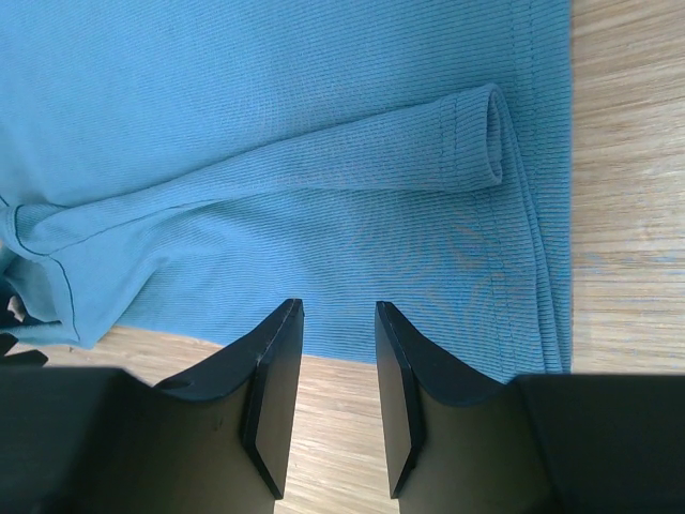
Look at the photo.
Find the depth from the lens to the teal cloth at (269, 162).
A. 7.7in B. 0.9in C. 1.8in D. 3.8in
A
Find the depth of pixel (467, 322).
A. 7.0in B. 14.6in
A
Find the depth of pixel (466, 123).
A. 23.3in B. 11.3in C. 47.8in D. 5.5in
D
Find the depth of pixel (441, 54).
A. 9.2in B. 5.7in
B
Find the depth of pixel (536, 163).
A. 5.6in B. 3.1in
A
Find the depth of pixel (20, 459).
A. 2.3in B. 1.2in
B
